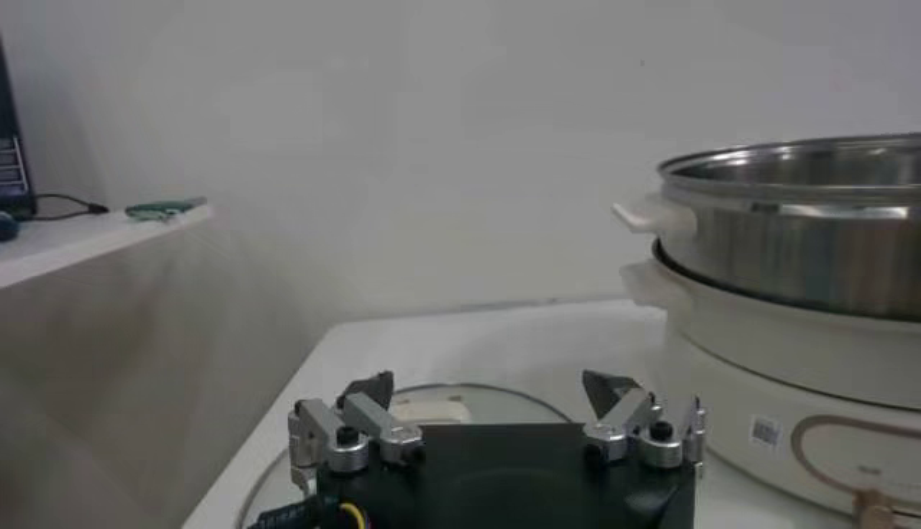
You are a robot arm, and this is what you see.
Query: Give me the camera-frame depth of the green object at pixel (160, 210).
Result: Approximately 52 centimetres
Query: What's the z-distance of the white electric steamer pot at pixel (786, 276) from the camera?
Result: Approximately 27 centimetres
